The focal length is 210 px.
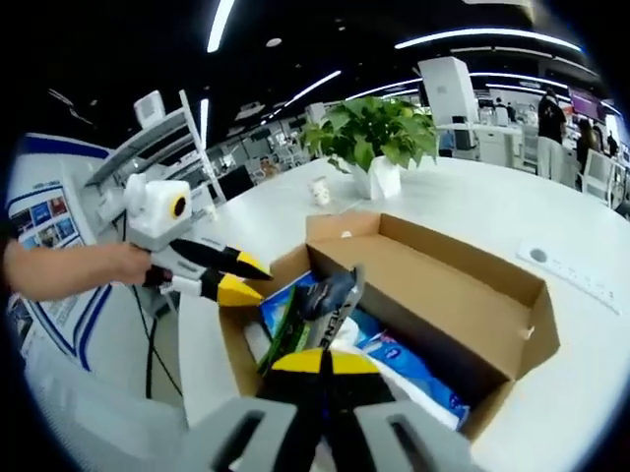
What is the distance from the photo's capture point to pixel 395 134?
0.44 meters

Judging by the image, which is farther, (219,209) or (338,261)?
(219,209)

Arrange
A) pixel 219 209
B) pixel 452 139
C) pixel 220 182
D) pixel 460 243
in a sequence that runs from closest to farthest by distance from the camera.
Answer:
pixel 460 243 < pixel 219 209 < pixel 220 182 < pixel 452 139

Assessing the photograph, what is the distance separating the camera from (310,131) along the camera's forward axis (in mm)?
499

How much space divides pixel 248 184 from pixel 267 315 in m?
2.57

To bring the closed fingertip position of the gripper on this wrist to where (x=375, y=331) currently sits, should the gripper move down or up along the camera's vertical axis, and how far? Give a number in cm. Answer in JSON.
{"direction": "down", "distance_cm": 2.9}

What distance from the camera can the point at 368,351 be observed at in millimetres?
178

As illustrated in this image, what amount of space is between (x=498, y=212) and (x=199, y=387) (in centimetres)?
68.3

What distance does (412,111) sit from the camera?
1.342 feet

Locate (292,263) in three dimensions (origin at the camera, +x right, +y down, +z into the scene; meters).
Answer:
(-0.045, 0.015, 0.293)

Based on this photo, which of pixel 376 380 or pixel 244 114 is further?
pixel 244 114

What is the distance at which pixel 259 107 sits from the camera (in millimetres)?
4473

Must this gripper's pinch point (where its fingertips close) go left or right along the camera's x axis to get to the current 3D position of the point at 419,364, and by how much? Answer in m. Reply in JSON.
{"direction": "right", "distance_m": 0.068}

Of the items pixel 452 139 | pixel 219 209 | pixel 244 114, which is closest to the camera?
pixel 219 209

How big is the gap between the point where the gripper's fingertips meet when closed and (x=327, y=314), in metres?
0.02

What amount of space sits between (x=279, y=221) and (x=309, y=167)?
0.92m

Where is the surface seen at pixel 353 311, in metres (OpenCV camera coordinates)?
(0.036, 0.072, 0.245)

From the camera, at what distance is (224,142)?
5.08 m

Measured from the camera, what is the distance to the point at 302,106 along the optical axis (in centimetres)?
520.1

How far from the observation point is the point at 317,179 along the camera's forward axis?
2.169ft

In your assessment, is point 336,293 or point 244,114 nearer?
point 336,293

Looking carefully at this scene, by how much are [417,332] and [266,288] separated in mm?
207

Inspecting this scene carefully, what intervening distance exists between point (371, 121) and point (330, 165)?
0.86 meters

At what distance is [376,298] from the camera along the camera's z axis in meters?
0.20

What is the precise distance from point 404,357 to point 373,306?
6.8 centimetres

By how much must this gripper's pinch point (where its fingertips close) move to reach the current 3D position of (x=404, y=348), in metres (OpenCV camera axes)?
(0.060, 0.030, 0.033)

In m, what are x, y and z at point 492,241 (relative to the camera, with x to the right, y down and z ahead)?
(0.315, -0.021, 0.293)
